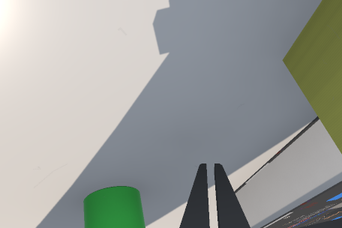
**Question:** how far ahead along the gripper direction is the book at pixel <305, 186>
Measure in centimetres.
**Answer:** 0.6 centimetres

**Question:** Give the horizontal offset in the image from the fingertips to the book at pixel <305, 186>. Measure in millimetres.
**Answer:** right 56 millimetres

